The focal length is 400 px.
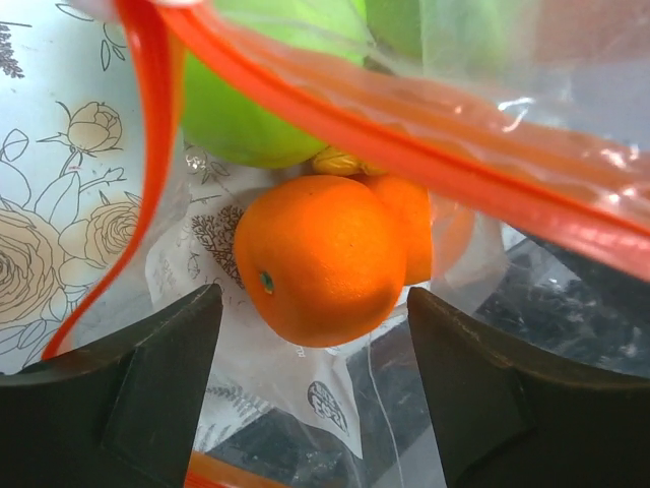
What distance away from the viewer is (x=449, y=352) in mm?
105

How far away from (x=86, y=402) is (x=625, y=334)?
402 mm

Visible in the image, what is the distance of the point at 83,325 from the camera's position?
0.483 feet

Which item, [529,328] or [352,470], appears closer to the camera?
[352,470]

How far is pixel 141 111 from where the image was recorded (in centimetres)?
15.1

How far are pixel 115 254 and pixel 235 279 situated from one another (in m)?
0.057

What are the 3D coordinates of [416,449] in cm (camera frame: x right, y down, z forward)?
(9.1, 18.4, 35.9)

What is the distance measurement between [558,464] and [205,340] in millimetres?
103

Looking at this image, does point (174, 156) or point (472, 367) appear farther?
point (174, 156)

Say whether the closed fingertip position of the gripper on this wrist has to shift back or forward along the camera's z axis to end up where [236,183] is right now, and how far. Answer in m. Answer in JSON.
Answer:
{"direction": "forward", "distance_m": 0.036}

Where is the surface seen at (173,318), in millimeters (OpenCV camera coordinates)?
(-38, 19, 106)

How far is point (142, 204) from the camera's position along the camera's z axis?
156 millimetres

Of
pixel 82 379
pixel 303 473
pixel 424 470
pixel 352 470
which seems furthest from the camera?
pixel 424 470

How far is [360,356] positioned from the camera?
0.904ft

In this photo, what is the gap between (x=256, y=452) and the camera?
0.220 metres

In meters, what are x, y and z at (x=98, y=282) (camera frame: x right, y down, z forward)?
(-0.082, 0.013, 0.149)

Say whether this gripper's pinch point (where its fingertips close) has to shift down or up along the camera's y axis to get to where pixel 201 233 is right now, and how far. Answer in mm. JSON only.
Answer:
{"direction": "up", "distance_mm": 24}

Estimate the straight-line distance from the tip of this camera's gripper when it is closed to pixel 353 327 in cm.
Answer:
2.0

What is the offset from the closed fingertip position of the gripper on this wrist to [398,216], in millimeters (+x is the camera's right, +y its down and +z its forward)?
(37, -32, 23)

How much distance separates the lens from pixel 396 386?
317 mm

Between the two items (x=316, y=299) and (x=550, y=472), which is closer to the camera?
(x=550, y=472)

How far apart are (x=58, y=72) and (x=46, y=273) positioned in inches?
2.67

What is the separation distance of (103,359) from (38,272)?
0.077 metres

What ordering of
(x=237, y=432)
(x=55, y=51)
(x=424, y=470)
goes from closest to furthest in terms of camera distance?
1. (x=55, y=51)
2. (x=237, y=432)
3. (x=424, y=470)

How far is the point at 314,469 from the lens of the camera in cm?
25.8

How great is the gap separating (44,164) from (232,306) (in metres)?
0.098

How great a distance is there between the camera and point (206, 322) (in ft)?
0.438
